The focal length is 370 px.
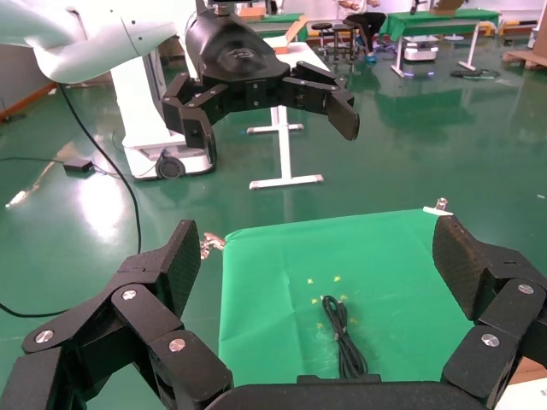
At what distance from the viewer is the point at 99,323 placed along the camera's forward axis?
0.323 ft

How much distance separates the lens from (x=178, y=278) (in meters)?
0.124

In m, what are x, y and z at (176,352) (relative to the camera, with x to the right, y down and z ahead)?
(-0.021, 0.032, 0.082)

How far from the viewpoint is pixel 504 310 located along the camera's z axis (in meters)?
0.089

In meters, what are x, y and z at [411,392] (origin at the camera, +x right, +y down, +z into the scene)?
(0.025, 0.034, 0.066)

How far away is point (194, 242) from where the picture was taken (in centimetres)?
14.3

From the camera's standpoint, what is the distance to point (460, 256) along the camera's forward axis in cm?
12.5

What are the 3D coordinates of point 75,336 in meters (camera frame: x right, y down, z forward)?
(-0.047, 0.031, 0.090)

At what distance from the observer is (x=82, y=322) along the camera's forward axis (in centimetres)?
9.3

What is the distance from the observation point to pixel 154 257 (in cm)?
12.1

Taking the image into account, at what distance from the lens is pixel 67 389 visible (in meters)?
0.084

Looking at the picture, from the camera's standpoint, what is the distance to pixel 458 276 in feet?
0.413
